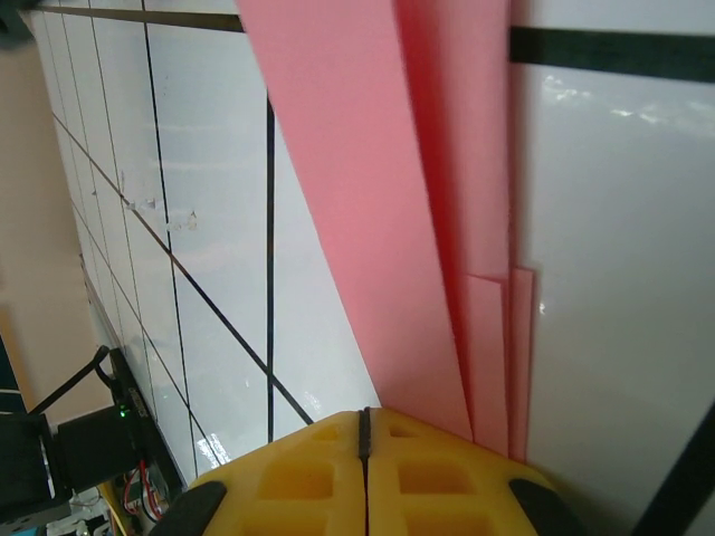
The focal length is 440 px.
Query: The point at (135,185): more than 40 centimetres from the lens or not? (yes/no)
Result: No
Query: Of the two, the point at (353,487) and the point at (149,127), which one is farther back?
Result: The point at (149,127)
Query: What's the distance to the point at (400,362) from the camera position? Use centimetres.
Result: Approx. 8.2 centimetres
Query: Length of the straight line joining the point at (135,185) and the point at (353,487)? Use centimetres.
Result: Approx. 22.7 centimetres
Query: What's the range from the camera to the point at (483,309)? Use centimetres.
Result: Approx. 6.6 centimetres
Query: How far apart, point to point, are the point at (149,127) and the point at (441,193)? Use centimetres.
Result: Approx. 17.3 centimetres
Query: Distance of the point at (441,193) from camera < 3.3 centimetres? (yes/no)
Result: No
